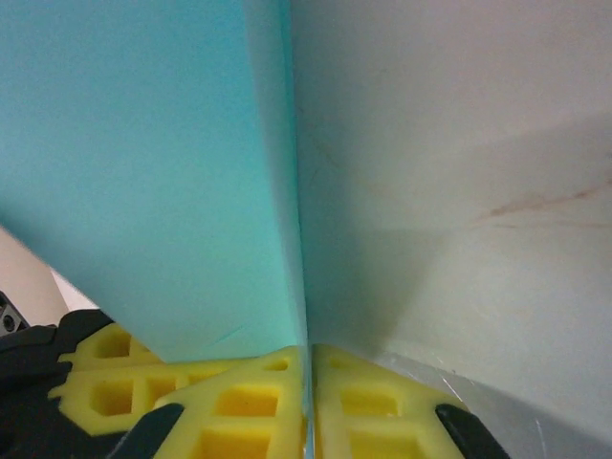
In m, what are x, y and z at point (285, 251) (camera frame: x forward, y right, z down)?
(0.076, -0.004, 0.005)

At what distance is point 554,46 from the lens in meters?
0.05

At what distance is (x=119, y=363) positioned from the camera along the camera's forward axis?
4.08 inches

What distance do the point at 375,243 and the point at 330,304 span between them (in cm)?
2.7

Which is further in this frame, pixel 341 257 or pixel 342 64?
pixel 341 257

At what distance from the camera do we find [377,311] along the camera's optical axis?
0.09 metres

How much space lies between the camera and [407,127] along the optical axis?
67 mm

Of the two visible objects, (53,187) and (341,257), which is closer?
(53,187)

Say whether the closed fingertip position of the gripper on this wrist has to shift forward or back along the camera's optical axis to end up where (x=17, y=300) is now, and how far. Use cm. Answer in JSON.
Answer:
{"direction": "forward", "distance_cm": 45.5}

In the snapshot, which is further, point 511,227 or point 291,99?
point 291,99

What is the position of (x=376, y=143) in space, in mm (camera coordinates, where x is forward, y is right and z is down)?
(73, 14, -17)

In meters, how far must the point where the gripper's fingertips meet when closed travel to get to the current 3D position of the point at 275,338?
0.01

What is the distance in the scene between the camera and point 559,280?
58 mm

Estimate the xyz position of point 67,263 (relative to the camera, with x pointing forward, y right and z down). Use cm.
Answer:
(7.2, -4.6, 0.7)

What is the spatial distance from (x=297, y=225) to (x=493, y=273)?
46mm

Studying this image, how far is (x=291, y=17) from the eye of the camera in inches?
2.98

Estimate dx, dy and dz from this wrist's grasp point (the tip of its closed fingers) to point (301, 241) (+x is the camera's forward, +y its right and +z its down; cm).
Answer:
(0.5, -0.2, -3.1)

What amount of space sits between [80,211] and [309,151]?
0.05 metres

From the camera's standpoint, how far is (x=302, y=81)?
8.0 cm

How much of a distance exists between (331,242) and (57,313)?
2.103ft

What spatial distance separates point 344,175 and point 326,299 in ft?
0.12

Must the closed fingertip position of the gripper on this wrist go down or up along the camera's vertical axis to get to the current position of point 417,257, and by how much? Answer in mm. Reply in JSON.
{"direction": "up", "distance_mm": 28}

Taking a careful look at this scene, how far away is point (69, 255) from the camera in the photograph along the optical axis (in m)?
0.07

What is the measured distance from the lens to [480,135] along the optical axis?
0.192 ft

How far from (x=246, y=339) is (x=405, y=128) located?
62 millimetres
